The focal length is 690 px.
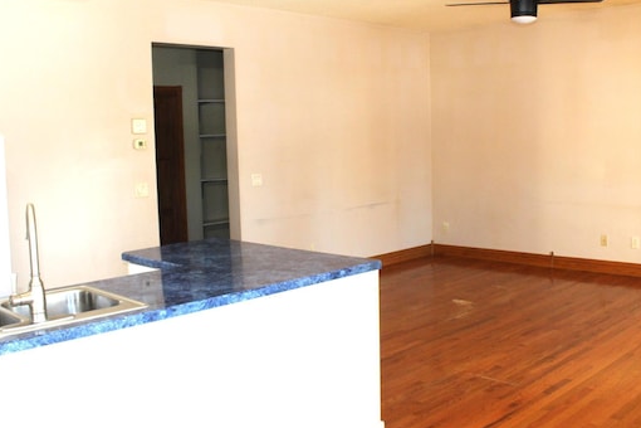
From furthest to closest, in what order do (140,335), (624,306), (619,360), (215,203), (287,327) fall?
(215,203) → (624,306) → (619,360) → (287,327) → (140,335)

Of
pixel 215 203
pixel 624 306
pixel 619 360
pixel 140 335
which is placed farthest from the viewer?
pixel 215 203

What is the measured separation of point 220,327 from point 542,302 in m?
3.95

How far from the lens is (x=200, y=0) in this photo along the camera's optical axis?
6.01 m

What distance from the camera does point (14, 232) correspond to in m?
5.11

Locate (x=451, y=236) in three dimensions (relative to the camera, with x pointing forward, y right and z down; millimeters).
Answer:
(8433, 1610, 270)

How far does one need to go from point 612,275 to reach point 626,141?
137 centimetres

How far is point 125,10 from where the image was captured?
18.2ft

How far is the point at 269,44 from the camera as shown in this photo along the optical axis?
260 inches

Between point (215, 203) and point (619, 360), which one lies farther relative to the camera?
point (215, 203)

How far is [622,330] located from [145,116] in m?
4.10

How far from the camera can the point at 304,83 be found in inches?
273

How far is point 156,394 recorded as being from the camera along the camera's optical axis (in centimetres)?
264

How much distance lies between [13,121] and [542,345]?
13.3 feet

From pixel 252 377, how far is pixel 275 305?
31 cm

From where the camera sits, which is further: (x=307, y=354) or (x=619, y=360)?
(x=619, y=360)

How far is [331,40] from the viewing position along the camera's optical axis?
7.19m

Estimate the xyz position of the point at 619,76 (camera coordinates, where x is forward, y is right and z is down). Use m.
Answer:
(6.83, 3.01, -1.39)

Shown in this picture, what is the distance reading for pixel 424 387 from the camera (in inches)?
161

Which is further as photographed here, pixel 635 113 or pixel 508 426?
pixel 635 113

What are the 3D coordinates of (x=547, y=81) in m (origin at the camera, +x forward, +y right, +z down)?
(7.38, 2.46, -1.44)

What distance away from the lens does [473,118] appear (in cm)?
806

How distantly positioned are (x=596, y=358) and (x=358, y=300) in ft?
6.80
